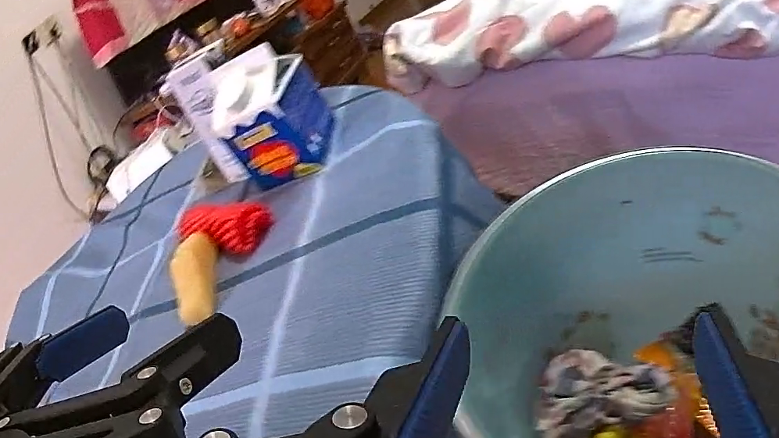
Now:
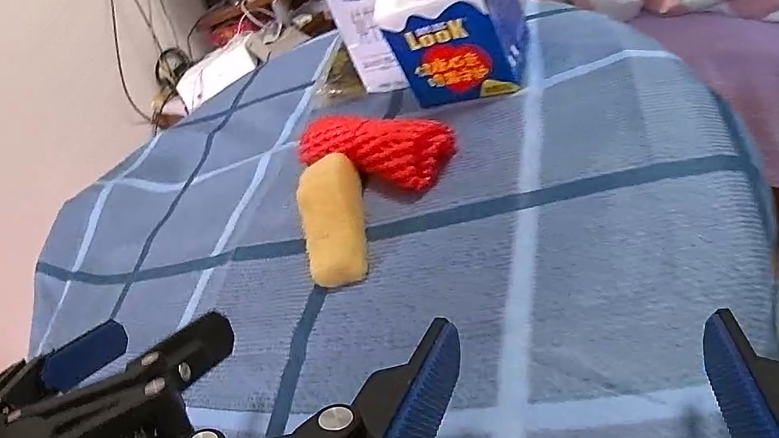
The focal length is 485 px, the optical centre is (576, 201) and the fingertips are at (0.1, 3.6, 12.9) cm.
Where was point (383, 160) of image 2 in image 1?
[223, 235]
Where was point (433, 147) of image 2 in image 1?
[252, 222]
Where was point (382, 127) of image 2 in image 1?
[222, 211]
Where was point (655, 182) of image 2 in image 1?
[374, 227]
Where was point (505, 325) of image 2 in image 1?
[272, 335]
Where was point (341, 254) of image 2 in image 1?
[195, 301]
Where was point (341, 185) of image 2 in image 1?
[195, 255]
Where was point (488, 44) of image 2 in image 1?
[292, 138]
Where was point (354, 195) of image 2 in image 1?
[206, 261]
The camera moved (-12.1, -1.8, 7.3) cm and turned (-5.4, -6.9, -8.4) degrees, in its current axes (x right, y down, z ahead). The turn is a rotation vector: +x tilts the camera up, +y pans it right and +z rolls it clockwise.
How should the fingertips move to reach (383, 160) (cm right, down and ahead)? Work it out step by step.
Match in image 1: (223, 235)
Lens distortion: too large to triangulate
Depth by eye ≈ 23.9 cm
Right of the camera ≈ -10.1 cm
Down from the camera ≈ -2.1 cm
From the fingertips = (right, down, depth) - fingertips = (-10.1, -2.1, 23.9) - (0.1, 3.6, 12.9) = (-10.2, -5.7, 11.0) cm
If I closed now, would that point be between the fingertips? no
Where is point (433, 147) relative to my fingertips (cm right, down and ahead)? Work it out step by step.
Match in image 1: (252, 222)
Lens distortion: too large to triangulate
Depth by eye ≈ 24.2 cm
Right of the camera ≈ -7.4 cm
Down from the camera ≈ -2.7 cm
From the fingertips = (right, down, depth) - fingertips = (-7.4, -2.7, 24.2) - (0.1, 3.6, 12.9) = (-7.5, -6.3, 11.3) cm
If I closed now, would that point be between the fingertips? no
